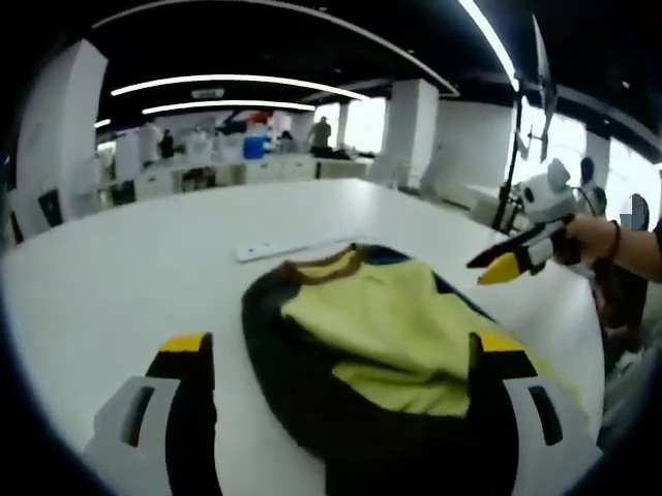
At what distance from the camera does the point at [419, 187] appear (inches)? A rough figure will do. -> 144
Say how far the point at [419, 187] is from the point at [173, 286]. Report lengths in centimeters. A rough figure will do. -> 395
